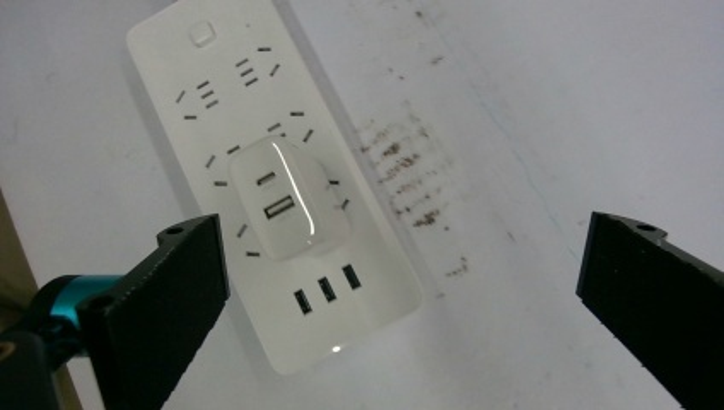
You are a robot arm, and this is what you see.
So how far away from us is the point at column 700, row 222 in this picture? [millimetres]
roughly 198 mm
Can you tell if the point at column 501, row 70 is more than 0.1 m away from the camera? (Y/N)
Y
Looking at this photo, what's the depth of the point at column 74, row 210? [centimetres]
roughly 23.8 cm
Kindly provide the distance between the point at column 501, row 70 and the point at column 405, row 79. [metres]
roughly 0.056 m
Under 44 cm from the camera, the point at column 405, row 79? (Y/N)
Y
